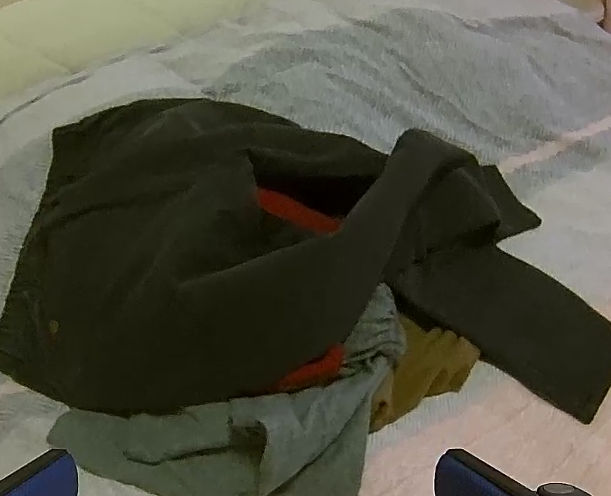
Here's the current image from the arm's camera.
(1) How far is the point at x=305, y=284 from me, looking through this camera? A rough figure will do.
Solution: About 0.47 m.
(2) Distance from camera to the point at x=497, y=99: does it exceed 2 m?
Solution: No.
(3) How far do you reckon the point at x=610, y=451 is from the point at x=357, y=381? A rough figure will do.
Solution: About 0.28 m.
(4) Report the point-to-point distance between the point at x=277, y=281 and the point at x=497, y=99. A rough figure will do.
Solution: About 0.57 m.
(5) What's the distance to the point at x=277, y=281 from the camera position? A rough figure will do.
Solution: About 0.47 m.
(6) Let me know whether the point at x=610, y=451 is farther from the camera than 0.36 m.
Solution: Yes.
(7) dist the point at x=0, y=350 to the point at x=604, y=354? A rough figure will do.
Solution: About 0.68 m.
